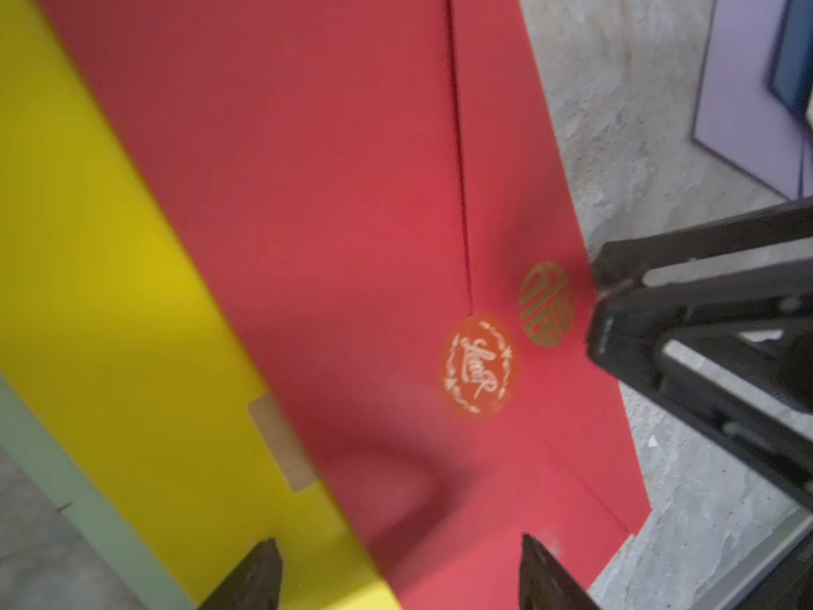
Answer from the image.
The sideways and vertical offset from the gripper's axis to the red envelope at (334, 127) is 1.6 cm left and 9.0 cm up.
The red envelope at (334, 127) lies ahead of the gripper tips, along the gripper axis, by 3.9 cm.
